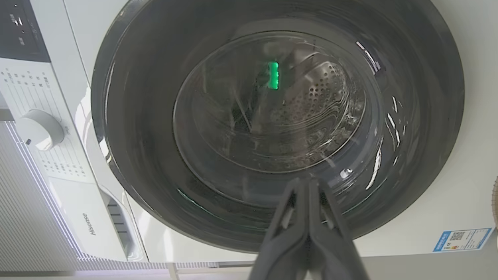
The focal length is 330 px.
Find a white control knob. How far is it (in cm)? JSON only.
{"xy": [40, 129], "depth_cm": 41.8}
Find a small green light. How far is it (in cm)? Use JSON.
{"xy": [273, 75], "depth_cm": 44.8}
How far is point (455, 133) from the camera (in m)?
0.44
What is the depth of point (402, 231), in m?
0.61
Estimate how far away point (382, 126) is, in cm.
46.5
